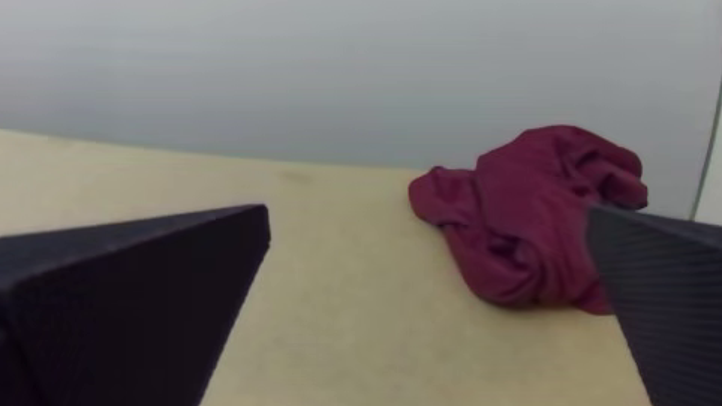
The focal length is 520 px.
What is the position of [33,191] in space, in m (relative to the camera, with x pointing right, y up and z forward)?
(-0.321, -0.007, 0.432)

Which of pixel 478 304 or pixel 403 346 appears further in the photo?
pixel 478 304

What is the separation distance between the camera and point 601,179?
422 millimetres

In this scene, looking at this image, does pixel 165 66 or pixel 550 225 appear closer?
pixel 550 225

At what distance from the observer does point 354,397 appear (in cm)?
26.6

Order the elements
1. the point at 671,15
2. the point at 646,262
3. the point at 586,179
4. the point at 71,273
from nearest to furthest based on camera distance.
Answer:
1. the point at 71,273
2. the point at 646,262
3. the point at 586,179
4. the point at 671,15

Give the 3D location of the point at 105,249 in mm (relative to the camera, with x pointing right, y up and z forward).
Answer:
(-34, -8, 63)

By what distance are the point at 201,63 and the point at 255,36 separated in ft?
0.278

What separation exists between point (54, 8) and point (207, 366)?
29.09 inches

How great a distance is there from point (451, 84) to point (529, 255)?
1.247 feet

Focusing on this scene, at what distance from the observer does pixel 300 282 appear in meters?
0.362

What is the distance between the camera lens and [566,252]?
32.0 cm

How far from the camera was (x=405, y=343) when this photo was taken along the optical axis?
309 mm

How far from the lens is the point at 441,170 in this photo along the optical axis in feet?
1.545

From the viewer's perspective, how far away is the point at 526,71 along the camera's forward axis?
2.111ft

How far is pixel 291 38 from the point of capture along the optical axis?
633mm

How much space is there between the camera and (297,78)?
0.654 m

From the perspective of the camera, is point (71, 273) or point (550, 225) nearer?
point (71, 273)

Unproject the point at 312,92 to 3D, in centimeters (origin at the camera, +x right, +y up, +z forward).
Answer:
(-6.5, 14.3, 66.1)

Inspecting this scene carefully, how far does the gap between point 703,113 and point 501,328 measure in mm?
598

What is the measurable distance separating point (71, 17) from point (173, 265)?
722mm

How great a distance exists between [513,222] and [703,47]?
0.539m

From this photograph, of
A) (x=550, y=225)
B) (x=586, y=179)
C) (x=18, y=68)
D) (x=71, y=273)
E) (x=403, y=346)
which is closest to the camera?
(x=71, y=273)
